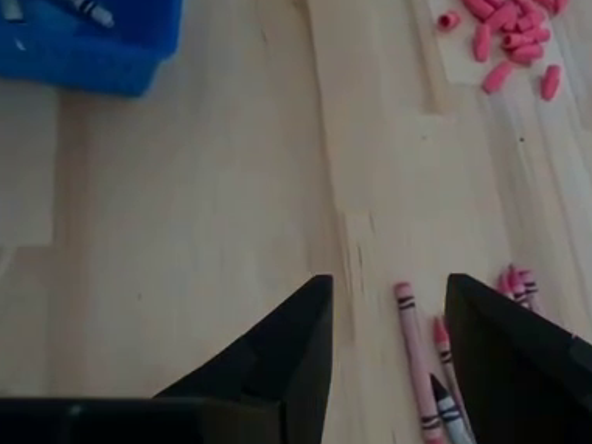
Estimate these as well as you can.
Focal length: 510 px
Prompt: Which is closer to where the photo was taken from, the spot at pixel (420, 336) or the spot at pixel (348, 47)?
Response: spot at pixel (420, 336)

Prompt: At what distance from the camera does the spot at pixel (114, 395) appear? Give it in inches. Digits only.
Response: 8.8

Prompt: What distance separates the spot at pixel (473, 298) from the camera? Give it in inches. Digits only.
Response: 3.5

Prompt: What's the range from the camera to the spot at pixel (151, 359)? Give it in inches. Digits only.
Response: 9.1

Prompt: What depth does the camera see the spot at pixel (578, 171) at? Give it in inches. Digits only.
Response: 13.3

